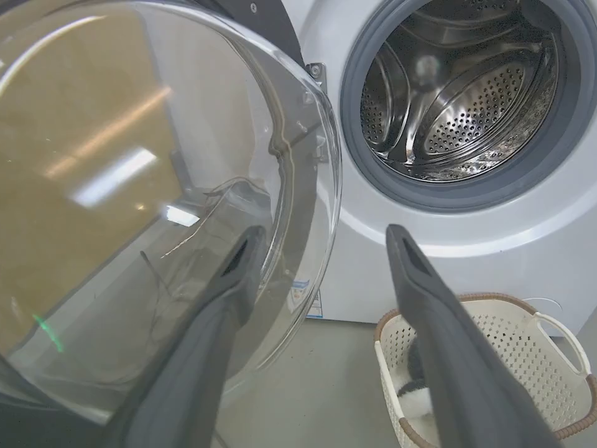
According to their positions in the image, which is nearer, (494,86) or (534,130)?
(534,130)

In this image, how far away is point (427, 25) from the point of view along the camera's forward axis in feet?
2.059

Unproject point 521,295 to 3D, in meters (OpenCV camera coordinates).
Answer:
(0.405, 0.133, 0.514)

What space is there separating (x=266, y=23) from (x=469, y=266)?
1.557ft

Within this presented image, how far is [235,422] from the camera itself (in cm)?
56.2

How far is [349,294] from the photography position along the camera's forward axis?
24.07 inches

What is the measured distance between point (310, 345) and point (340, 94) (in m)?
0.508

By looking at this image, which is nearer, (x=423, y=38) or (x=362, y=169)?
(x=362, y=169)

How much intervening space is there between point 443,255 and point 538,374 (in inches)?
10.07

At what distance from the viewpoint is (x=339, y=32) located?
0.374 meters

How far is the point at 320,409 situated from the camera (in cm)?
55.6

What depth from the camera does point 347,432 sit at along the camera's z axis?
0.517m

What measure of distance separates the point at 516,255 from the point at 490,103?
41.7 centimetres

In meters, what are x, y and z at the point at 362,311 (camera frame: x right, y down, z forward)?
(0.134, 0.184, 0.634)

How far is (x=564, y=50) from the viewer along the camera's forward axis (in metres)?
0.331

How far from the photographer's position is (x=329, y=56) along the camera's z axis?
0.394 meters

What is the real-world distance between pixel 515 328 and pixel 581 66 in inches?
16.91

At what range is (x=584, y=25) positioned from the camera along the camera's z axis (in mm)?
297

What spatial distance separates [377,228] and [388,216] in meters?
0.032

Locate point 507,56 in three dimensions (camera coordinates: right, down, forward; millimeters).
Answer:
(467, -376, 617)
